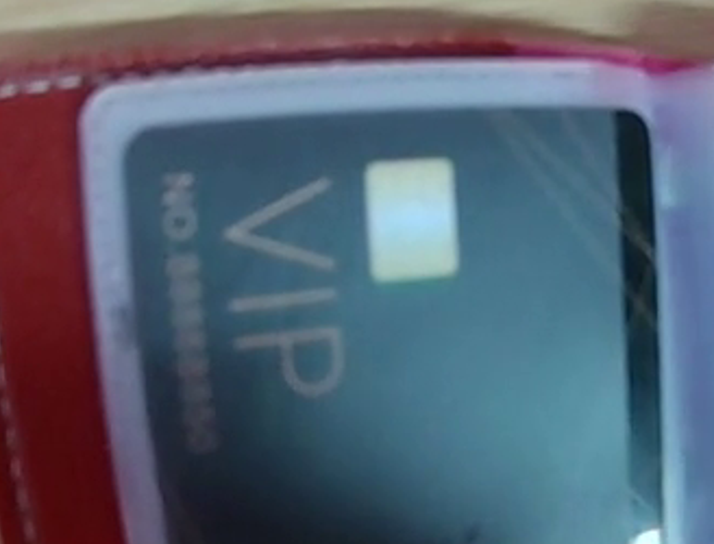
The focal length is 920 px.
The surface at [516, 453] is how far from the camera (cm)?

Its depth is about 9.0 cm.

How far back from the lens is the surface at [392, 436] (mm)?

Somewhere near 87 mm.

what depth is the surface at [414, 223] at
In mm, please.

The depth is 88 mm.

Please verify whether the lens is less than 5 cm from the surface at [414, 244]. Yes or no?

No

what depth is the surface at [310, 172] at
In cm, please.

Roughly 8.5 cm from the viewpoint.

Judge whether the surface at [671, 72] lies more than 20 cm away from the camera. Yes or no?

No

